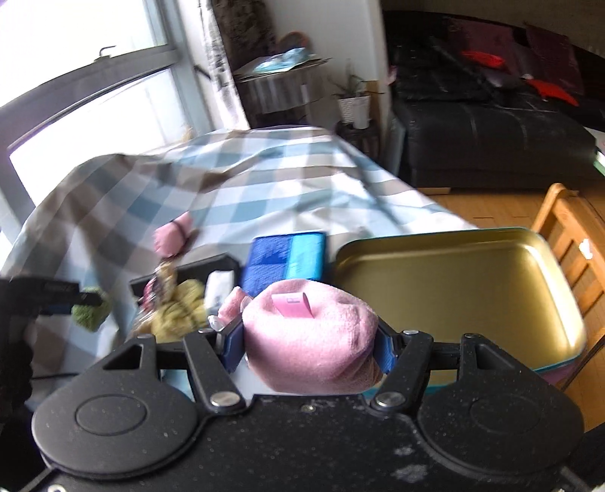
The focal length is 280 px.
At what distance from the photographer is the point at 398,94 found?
98.9 cm

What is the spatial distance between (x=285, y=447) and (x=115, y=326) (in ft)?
1.388

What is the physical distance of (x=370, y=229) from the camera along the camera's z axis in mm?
441

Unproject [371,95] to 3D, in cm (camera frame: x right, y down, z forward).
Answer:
(27.3, -68.5, 110.4)

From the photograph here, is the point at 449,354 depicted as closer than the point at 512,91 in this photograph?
Yes

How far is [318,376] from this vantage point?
0.100 metres

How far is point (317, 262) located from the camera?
311 mm

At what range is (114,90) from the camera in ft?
2.483

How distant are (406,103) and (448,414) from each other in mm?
1161

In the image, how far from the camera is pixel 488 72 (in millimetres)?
1004

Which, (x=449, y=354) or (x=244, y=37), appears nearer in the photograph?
(x=449, y=354)

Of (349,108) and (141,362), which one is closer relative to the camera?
(141,362)

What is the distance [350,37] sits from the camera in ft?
3.113

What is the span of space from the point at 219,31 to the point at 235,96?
258mm

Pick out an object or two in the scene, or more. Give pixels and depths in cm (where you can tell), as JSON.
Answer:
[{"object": "yellow soft toy", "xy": [178, 310], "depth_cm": 28.1}, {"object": "green ball", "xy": [89, 309]}, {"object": "tissue pack", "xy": [284, 263], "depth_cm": 31.7}, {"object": "gold tin tray", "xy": [461, 288], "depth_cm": 31.3}]

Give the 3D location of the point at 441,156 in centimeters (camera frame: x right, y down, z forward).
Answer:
(48.4, -34.3, 92.3)

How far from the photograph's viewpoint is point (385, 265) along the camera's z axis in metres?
0.364

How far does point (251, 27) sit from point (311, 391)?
4.376ft
